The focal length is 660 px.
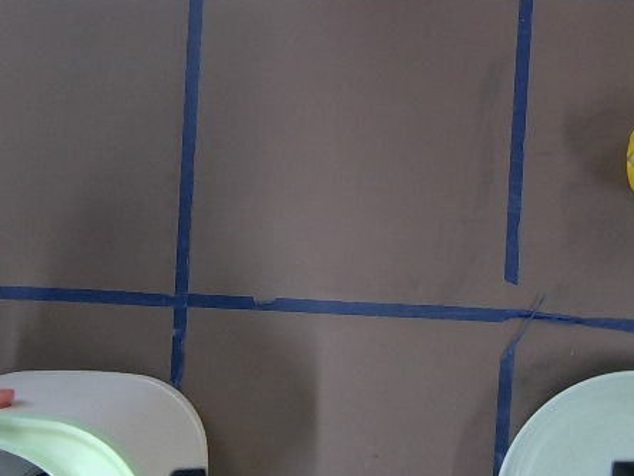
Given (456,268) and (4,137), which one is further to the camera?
(4,137)

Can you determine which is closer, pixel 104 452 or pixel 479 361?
pixel 104 452

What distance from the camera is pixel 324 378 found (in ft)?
1.62

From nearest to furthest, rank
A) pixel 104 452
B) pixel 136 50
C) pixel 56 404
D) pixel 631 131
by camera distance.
pixel 104 452
pixel 56 404
pixel 631 131
pixel 136 50

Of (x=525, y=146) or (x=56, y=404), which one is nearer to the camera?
(x=56, y=404)

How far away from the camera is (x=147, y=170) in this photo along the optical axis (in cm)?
50.5

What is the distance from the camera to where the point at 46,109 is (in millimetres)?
511

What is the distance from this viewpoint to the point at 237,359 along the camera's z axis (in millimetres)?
502

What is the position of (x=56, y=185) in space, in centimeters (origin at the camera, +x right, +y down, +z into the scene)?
(-19.7, -3.9, 51.2)

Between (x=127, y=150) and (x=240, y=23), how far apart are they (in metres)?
0.13

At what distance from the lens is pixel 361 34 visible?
0.49 meters

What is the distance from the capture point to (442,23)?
48.0cm

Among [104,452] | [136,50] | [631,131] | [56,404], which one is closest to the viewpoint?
[104,452]

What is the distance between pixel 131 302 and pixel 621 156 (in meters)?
0.38

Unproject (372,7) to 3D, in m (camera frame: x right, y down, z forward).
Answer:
(0.041, -0.170, 0.485)

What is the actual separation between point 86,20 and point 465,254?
334mm

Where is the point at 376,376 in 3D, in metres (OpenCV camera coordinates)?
(0.045, 0.104, 0.491)

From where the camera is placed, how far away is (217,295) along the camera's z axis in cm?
50.2

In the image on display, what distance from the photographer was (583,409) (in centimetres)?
46.5

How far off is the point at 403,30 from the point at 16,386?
1.193 feet

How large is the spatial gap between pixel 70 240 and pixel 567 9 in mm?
409

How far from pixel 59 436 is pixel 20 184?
0.24 m

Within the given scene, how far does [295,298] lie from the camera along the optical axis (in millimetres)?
496
